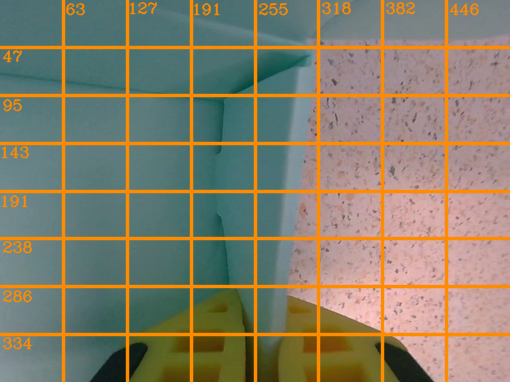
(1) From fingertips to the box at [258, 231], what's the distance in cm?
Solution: 3.3
